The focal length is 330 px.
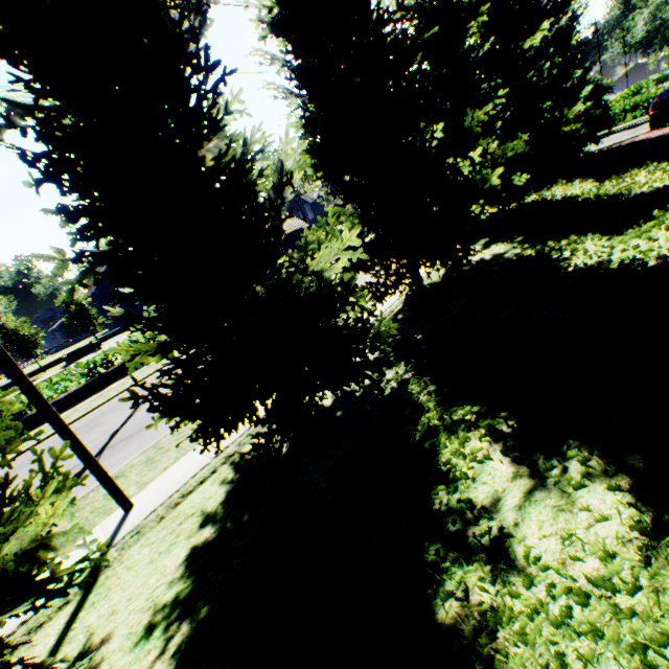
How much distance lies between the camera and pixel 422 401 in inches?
202

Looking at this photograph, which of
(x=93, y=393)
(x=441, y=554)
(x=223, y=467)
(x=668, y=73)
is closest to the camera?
(x=441, y=554)

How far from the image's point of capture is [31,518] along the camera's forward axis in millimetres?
3846

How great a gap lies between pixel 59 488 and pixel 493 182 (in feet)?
33.8

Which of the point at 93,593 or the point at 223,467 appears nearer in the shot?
the point at 93,593

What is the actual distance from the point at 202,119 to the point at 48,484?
4757mm

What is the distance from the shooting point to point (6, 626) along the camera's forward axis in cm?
545

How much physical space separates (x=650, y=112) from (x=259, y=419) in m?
22.3

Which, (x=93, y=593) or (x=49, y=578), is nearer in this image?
(x=49, y=578)

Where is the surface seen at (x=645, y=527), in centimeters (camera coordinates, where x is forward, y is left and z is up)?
(203, -189, -117)

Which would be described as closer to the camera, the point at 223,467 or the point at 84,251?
the point at 84,251

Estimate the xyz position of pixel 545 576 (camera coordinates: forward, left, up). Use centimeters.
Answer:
(221, -139, -160)

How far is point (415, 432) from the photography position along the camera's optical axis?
4.66 metres

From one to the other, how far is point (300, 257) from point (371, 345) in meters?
2.13

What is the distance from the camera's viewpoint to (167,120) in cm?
506

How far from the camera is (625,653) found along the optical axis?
158cm

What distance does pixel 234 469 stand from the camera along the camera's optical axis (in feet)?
23.0

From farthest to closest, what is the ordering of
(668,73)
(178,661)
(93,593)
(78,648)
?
(668,73) > (93,593) > (78,648) > (178,661)

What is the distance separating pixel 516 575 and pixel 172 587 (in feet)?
15.6

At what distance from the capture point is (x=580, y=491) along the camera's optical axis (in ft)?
8.38

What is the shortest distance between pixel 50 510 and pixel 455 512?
424 centimetres

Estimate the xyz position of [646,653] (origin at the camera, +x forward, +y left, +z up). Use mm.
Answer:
(1641, -1530, -1566)

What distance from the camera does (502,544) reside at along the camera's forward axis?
2.67m
